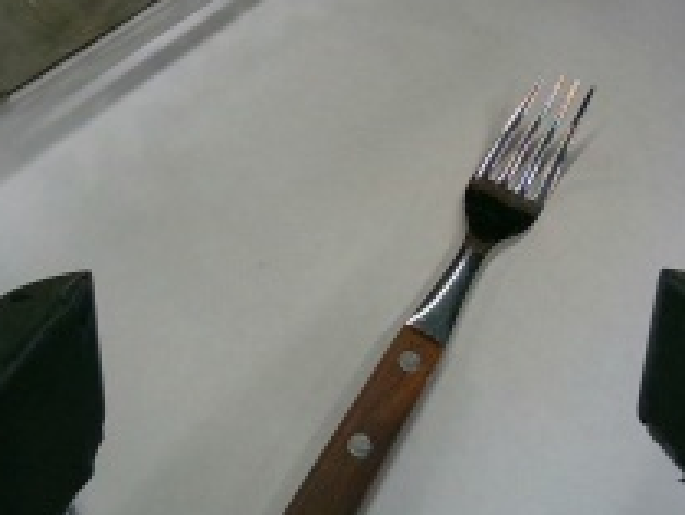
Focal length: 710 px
Camera distance of the fork at (x=444, y=309)?
Answer:
20.7 centimetres
how far apart the spot at (x=522, y=195) and the spot at (x=437, y=73)
Answer:
5.8 centimetres
In three-dimensional space, how far apart are the spot at (x=385, y=27) and the fork at (x=444, y=309)?
Answer:
12.0 centimetres
Can you tell how much farther the camera is from the spot at (x=624, y=155) than from the spot at (x=349, y=254)?
Answer:
3.4 centimetres
Compare the spot at (x=119, y=316) with the spot at (x=385, y=27): which one is closer to the camera?
Answer:
the spot at (x=119, y=316)
